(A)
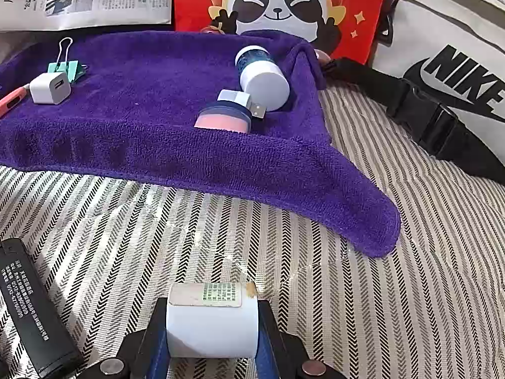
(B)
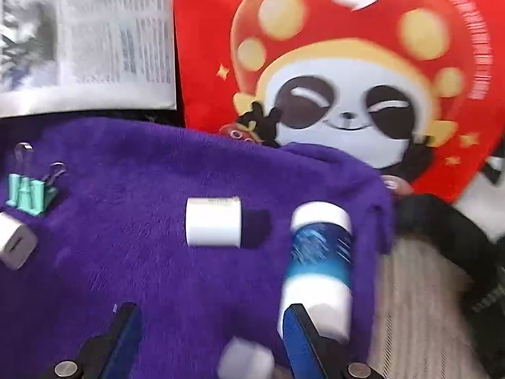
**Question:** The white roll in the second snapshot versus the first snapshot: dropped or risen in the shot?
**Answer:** risen

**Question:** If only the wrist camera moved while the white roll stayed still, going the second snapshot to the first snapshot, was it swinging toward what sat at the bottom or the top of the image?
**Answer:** the top

